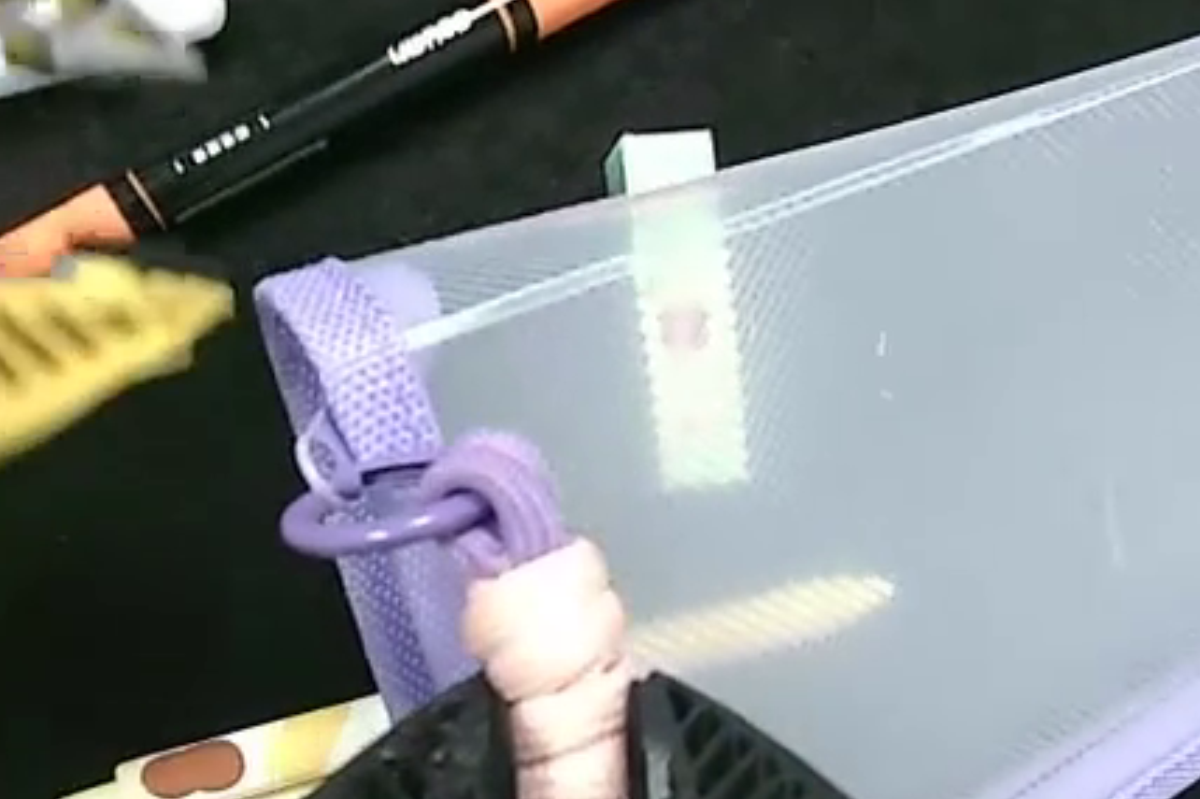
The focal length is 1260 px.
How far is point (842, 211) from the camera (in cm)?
20.3
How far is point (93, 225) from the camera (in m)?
0.204
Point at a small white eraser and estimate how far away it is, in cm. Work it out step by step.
Position in the image: (688, 155)
Edge pixels: (607, 166), (713, 156)
Span in the image = √((713 - 607)² + (166 - 156)²) = 106 px
Actual span ≈ 1.9 cm
Depth = focal length × actual span / span in the image = 1260 × 1.9 / 106 = 22.6 cm
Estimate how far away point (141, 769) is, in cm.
20.5
